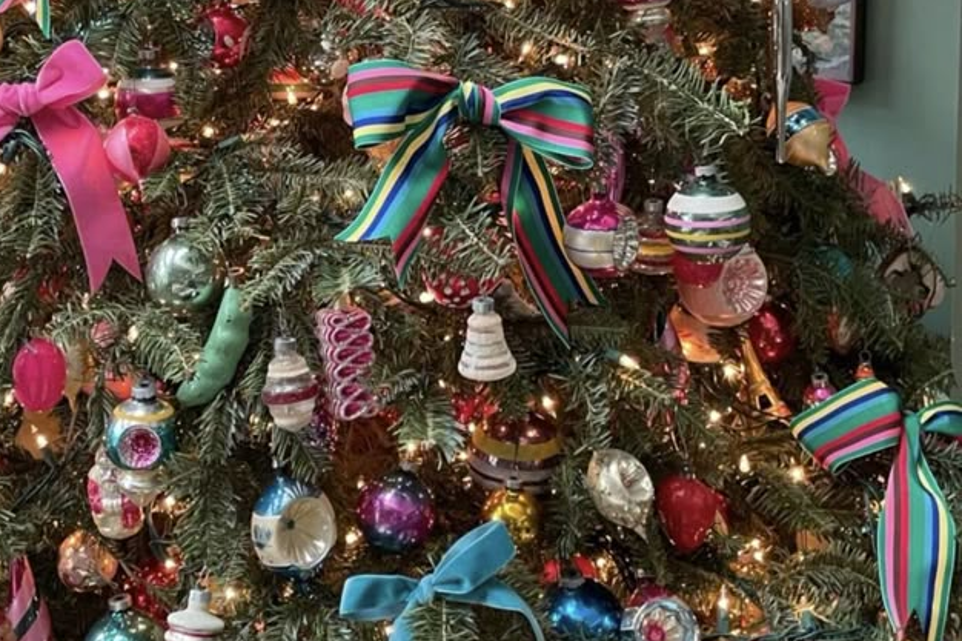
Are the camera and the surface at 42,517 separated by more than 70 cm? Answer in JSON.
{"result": true}
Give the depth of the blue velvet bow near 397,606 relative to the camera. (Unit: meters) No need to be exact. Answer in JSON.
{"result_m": 1.22}
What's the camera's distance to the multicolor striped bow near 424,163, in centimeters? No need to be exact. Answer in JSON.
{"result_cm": 119}
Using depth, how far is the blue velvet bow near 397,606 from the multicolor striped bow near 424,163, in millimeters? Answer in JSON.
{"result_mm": 292}
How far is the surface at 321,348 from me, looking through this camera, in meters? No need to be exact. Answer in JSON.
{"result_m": 1.24}
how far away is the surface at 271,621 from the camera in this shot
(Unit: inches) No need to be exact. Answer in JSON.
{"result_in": 50}
